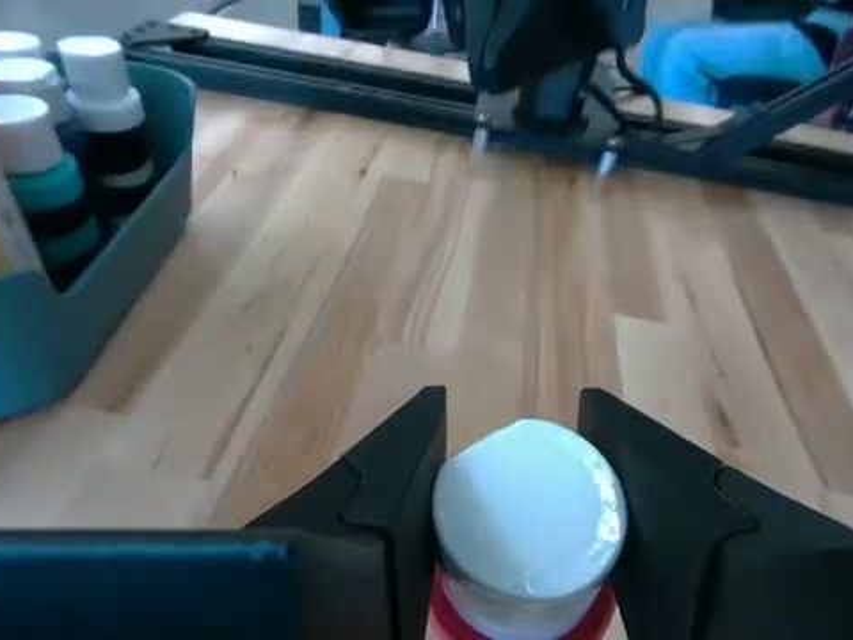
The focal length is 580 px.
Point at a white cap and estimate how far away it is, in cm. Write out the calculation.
Position in the image: (15, 116)
Endpoints: (6, 95), (32, 171)
Size in the image = √((32 − 6)² + (171 − 95)²) = 80 px
True size ≈ 3.1 cm
Depth = focal length × true size ÷ size in the image = 580 × 3.1 ÷ 80 = 22.5 cm
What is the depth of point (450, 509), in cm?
7.6
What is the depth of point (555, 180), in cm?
45.4
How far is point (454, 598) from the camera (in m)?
0.084
